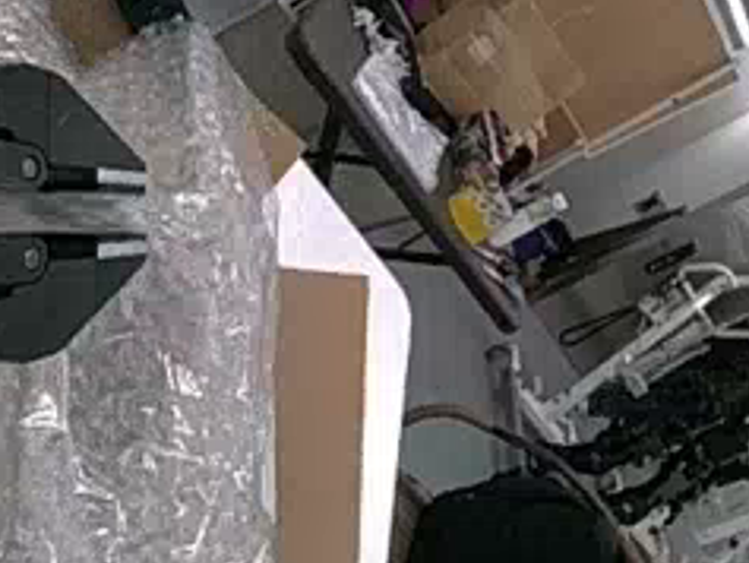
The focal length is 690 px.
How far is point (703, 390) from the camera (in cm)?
272.3
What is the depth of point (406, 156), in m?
1.291
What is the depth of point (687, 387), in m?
2.765
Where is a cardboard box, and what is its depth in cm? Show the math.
Location: (497, 64)
Endpoints: (452, 7), (537, 117)
Apparent span = √((537 - 452)² + (117 - 7)²) = 139 px
Real span ≈ 36.3 cm
Depth = focal length × real span / apparent span = 690 × 36.3 / 139 = 180.2 cm
